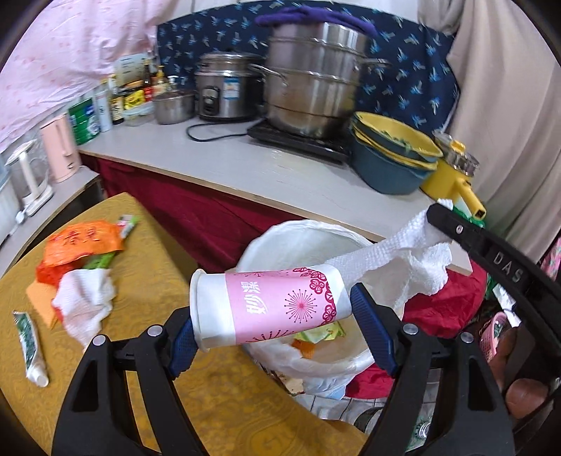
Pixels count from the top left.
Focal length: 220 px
**Need the camera-distance difference: the surface at (433, 87) minus the surface at (337, 208).**
roughly 74 mm

**From this vantage point, how far off is the surface at (184, 317)?**
roughly 85 mm

**What is the depth value of the surface at (106, 226)?**
roughly 268 mm

**Judging from the image, how far is the surface at (106, 226) from the surface at (262, 84)?**
roughly 670 mm

**For this image, determine the depth of the surface at (187, 210).**
roughly 659 mm

**Does the gap between the lens and the surface at (233, 108) exceed 1500 mm? Yes or no?**
no

**Compute the depth of the surface at (262, 84) in camera coordinates.**
roughly 644 mm

**Can you estimate how far the surface at (233, 108) is from the surface at (187, 210)?**
roughly 375 mm

